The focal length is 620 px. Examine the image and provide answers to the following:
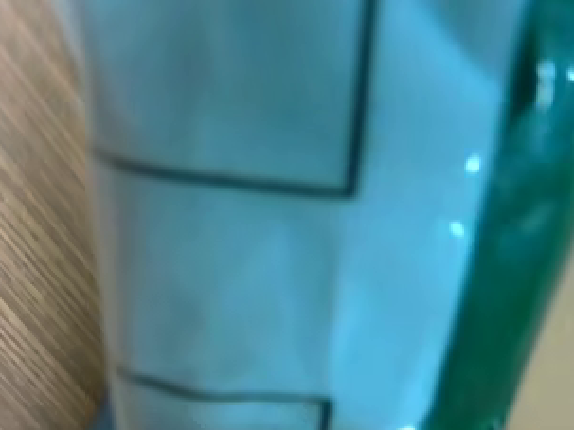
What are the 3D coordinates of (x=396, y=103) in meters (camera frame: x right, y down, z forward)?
(0.040, -0.041, 0.222)

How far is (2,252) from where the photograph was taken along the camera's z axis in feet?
0.698

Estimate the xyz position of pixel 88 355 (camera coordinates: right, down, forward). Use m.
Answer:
(-0.071, 0.050, 0.226)

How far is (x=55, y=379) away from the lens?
217 mm

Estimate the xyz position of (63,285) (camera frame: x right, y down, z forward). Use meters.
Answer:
(-0.079, 0.025, 0.225)

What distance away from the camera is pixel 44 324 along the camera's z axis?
218 millimetres

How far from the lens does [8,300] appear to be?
0.693 feet

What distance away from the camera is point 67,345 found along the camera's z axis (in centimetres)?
22.2

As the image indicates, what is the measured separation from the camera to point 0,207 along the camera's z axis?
215 mm

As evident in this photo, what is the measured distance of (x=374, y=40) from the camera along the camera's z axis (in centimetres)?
21.4

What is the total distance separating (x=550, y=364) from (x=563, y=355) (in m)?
0.012

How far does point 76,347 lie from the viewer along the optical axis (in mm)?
224

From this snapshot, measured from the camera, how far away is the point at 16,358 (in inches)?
8.27
